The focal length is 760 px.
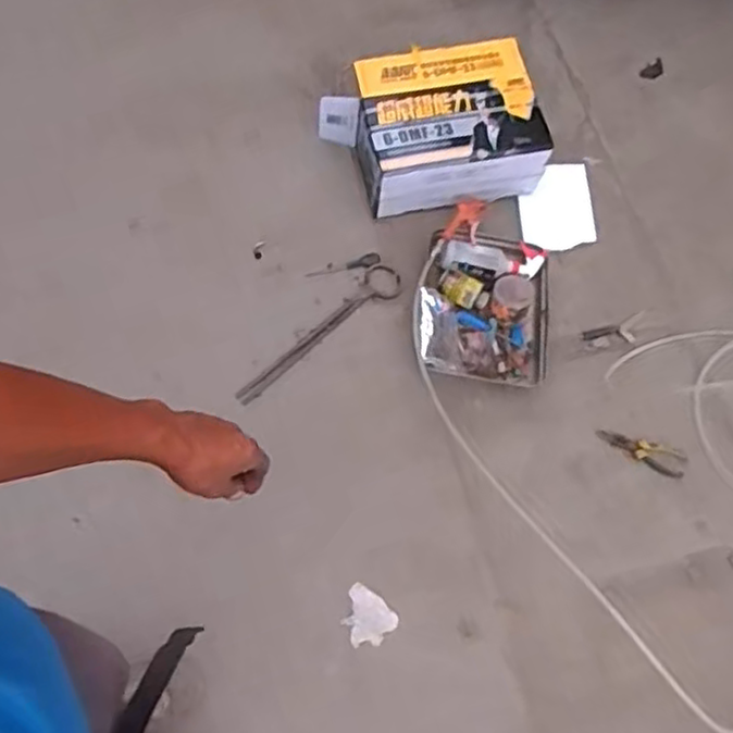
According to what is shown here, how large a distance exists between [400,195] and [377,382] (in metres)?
0.42

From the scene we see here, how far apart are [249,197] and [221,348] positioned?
375 millimetres

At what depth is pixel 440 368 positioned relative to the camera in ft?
5.31

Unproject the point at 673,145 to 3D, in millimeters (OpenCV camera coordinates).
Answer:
(770, -560, 1947)

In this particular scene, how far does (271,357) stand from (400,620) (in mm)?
583

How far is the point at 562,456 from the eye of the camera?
161.1 centimetres

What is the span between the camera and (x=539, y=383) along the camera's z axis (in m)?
1.65

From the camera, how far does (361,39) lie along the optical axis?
75.10 inches

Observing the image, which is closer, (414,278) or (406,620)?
(406,620)

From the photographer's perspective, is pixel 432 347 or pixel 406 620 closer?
pixel 406 620

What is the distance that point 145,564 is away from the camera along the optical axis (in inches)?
55.81

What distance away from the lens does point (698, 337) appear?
1729 mm

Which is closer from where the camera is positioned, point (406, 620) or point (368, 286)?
point (406, 620)

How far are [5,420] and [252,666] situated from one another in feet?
3.48

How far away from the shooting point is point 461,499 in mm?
1533

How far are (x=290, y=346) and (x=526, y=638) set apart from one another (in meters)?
0.73

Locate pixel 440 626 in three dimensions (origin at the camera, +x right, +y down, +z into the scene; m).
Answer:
(0.136, 0.487, 1.461)

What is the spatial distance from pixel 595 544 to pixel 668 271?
66.1cm

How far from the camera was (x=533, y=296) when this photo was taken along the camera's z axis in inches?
66.54

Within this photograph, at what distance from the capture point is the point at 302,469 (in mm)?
1540

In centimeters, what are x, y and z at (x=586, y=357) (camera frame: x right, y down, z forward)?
(47.6, -2.2, 169.2)
